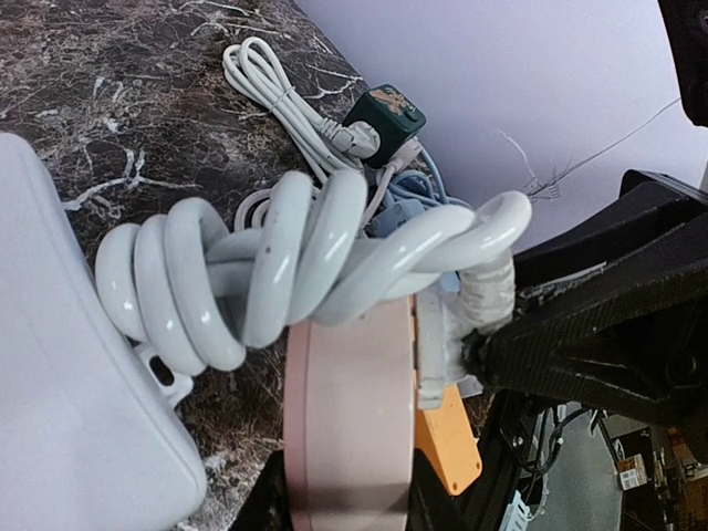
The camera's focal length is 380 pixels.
**Say how much deeper the point at (561, 123) sits than the point at (451, 313). A rough figure will do.**
by 37 cm

**depth check: the point at (468, 52) beyond the point at (543, 435)? Reply YES or NO.**
YES

**What distance separates the point at (503, 457) from the camera? A rough figure will do.**
Close to 33 cm.

**Along the viewing direction, how far away is the point at (614, 508)? A rough figure will do.**
Around 50 cm.

**the depth at the point at (571, 108)? A rough figure will do.**
I'd say 44 cm.

**How far apart, point to point, are the point at (571, 108) and the point at (503, 457)? A rough figure will do.**
approx 46 cm

